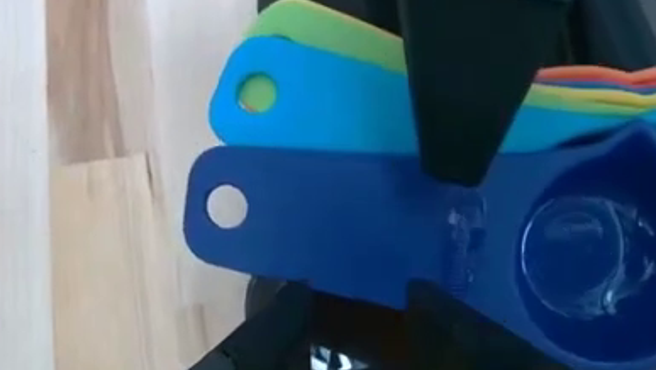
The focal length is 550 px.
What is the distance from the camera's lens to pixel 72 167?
21.3cm

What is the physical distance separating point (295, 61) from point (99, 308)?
5.20 inches

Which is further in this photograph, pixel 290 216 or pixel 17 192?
pixel 17 192

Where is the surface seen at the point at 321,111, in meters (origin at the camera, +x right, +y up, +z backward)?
(-0.002, 0.015, -0.112)

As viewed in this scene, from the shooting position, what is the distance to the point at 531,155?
114mm

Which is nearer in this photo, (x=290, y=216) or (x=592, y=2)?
(x=290, y=216)

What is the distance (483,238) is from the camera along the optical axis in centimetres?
11.2

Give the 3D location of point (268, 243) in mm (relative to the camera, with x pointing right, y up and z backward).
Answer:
(-12, -12, -111)

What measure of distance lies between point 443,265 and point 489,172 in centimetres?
2.1

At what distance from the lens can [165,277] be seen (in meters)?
0.200

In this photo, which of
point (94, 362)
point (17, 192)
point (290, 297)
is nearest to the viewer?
point (290, 297)

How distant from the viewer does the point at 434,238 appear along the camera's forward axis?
11.3 cm

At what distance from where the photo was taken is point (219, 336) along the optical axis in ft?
0.633

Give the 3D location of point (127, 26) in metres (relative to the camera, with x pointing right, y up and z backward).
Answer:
(-0.087, 0.068, -0.239)

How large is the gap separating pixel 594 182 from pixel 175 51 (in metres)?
0.179

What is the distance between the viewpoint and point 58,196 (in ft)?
0.684

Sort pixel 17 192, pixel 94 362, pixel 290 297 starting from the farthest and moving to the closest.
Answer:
pixel 17 192
pixel 94 362
pixel 290 297

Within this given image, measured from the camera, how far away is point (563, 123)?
0.114m

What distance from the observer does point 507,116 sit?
0.107m

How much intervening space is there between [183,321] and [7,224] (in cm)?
7.8

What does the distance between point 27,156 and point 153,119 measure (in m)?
0.051

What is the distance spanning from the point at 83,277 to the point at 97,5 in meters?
0.122
